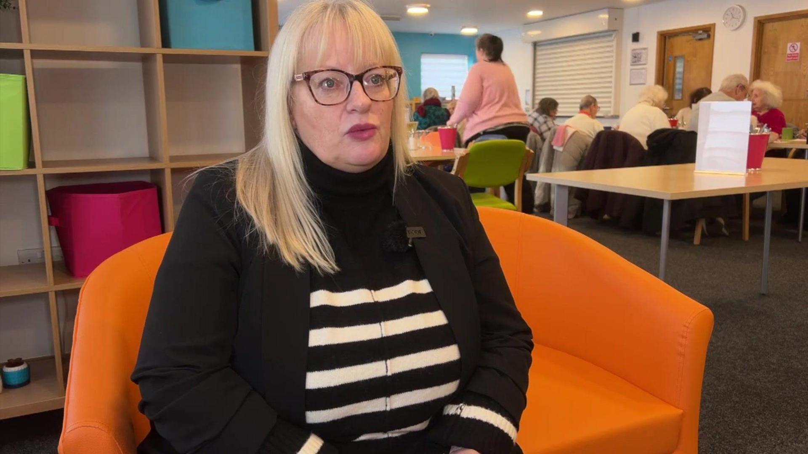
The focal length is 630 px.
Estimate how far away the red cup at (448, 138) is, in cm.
345.9
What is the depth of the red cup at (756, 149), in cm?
274.6
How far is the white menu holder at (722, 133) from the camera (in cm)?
268.0
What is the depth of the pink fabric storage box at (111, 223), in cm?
195.9
